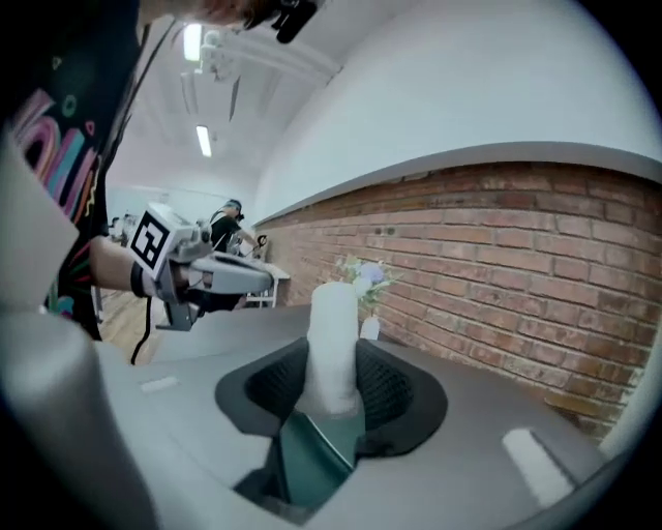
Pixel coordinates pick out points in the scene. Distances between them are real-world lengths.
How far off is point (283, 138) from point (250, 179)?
2.312 meters

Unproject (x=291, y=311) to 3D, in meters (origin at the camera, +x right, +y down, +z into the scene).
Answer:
(-0.203, 0.248, 0.739)

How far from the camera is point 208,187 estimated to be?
3352mm

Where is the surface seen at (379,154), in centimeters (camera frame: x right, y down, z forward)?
(18.7, -42.6, 54.1)

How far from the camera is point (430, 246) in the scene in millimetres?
497

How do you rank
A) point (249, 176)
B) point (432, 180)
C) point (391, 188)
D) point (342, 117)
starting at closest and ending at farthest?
point (432, 180) → point (391, 188) → point (342, 117) → point (249, 176)

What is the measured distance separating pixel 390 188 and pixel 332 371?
0.737m

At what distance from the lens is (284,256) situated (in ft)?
5.660

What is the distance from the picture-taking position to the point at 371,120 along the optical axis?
0.572 metres

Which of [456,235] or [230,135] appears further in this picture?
[230,135]

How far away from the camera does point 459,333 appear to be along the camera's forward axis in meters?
0.382

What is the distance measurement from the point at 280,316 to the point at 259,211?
9.805 feet

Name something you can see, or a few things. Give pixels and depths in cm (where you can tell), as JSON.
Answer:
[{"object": "green box", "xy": [310, 455]}, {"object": "white cylinder", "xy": [333, 342], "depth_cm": 10.0}]

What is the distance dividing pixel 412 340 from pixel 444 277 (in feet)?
0.845

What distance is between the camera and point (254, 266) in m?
0.220

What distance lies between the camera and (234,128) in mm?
2130

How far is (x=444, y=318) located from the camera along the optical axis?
43.1cm

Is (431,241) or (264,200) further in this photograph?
(264,200)
